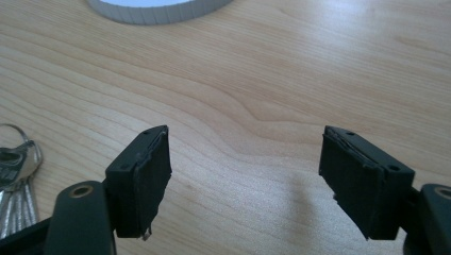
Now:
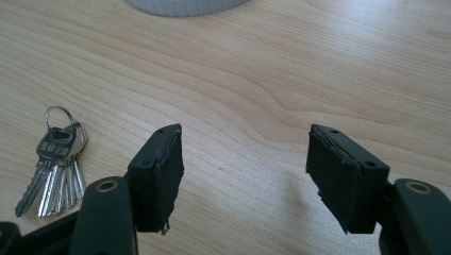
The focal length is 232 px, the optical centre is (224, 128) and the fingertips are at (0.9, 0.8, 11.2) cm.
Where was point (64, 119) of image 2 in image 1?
[16, 137]
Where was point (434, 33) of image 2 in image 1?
[401, 40]
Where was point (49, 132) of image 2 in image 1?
out of view
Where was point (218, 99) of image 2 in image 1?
[187, 111]
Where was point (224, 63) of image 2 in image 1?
[194, 72]
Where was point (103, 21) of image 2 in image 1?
[66, 30]
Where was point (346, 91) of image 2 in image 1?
[318, 100]
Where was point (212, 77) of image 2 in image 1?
[181, 87]
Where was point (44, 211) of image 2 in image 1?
out of view
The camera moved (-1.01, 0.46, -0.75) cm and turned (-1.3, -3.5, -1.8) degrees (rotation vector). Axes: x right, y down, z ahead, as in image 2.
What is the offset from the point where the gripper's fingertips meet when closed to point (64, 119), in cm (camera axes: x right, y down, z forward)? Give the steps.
Match in image 1: (16, 137)
Lens distortion: small
Corrected for the turn = (16, 137) rotated by (1.3, 3.5, 1.8) degrees = (40, 125)
Shift in x = 40 − 64 = -24 px
Pixels from centre = 40 − 224 = -184 px
Depth = (focal length × move right − pixels from centre × move ahead) ÷ shift = (232 × (-1.01) − (-184) × (-0.75)) ÷ (-24) = (-234.32 − 138) ÷ (-24) = -372.32 ÷ (-24) = 15.5 cm
Right of the camera = (x − centre x) × depth ÷ focal length = (64 − 224) × 15.5 ÷ 232 = -10.7 cm
Down from the camera = (y − centre y) × depth ÷ focal length = (119 − 128) × 15.5 ÷ 232 = -0.6 cm
From the fingertips = (right, down, depth) − fingertips = (-10.7, -0.6, 15.5) − (0.9, 0.8, 11.2) = (-11.6, -1.4, 4.3) cm
Between the fingers? no
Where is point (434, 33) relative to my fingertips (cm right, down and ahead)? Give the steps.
Match in image 1: (401, 40)
Lens distortion: small
Corrected for the turn = (401, 40) rotated by (1.3, 3.5, 1.8) degrees = (429, 35)
Shift in x = 429 − 434 = -5 px, too small to triangulate
Depth by eye ≈ 16.9 cm
Right of the camera = (x − centre x) × depth ÷ focal length = (434 − 224) × 16.9 ÷ 232 = 15.3 cm
Down from the camera = (y − centre y) × depth ÷ focal length = (33 − 128) × 16.9 ÷ 232 = -6.9 cm
From the fingertips = (right, down, depth) − fingertips = (15.3, -6.9, 16.9) − (0.9, 0.8, 11.2) = (14.4, -7.7, 5.7) cm
Between the fingers? no
